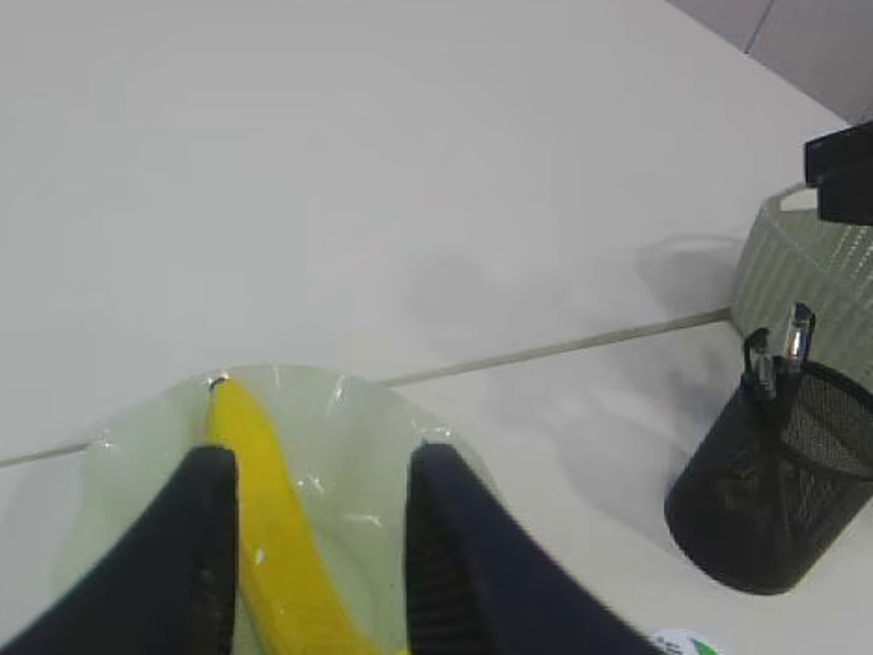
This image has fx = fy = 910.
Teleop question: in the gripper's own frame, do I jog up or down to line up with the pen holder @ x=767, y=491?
Down.
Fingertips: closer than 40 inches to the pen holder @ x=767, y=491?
Yes.
